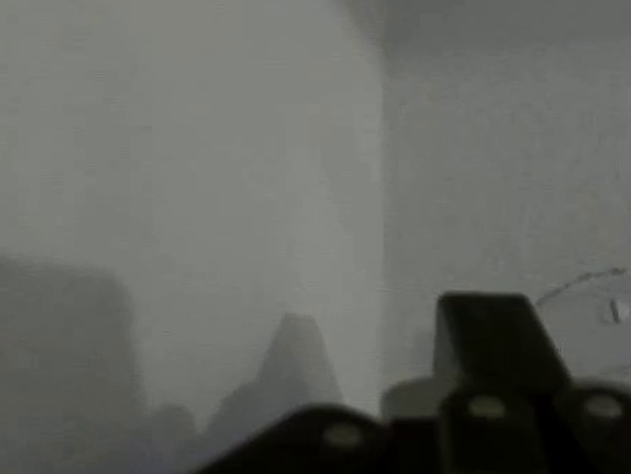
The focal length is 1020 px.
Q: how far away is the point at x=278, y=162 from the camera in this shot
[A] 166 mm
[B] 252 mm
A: B
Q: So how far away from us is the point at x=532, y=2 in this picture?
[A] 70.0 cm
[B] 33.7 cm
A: B
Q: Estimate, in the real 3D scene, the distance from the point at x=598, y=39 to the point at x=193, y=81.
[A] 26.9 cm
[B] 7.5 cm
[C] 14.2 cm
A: C
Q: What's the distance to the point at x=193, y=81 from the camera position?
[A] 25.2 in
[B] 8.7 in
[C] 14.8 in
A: B
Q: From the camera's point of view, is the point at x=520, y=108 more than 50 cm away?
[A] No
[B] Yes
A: A
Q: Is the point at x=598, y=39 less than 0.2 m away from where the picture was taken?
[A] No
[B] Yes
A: A
